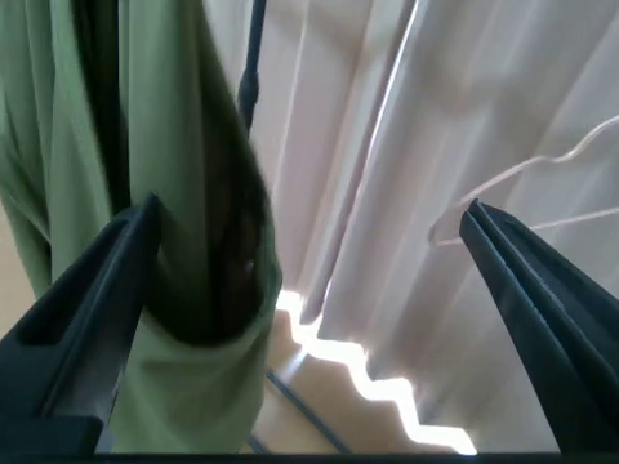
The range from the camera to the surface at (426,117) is 77.3 centimeters.
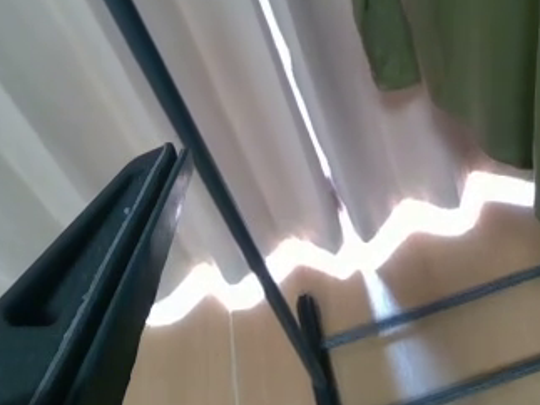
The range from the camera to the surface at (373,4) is 72.8 centimeters.
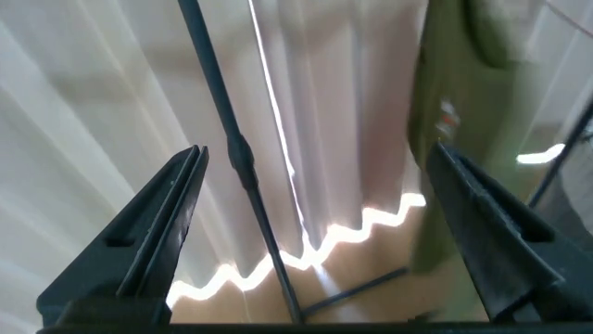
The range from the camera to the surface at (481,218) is 12.7 centimeters.
